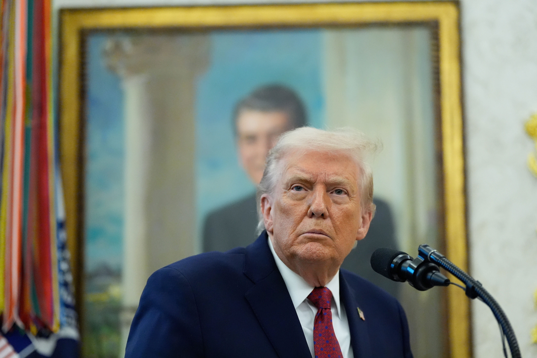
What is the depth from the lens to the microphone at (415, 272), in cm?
262.0
